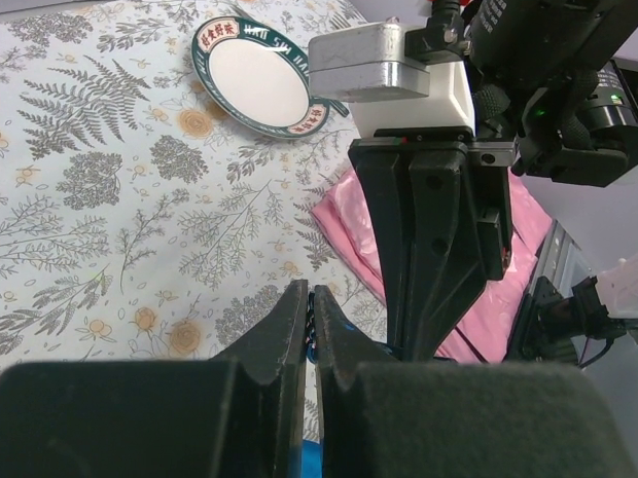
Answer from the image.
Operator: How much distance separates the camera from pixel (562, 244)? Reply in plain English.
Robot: Approximately 852 mm.
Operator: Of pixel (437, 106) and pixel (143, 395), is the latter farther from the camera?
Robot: no
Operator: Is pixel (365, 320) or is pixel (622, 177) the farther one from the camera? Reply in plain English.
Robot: Pixel (365, 320) is the farther one.
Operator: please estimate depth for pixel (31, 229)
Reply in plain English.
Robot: Approximately 334 mm.
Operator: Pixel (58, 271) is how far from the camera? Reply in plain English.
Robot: Looks like 332 mm.
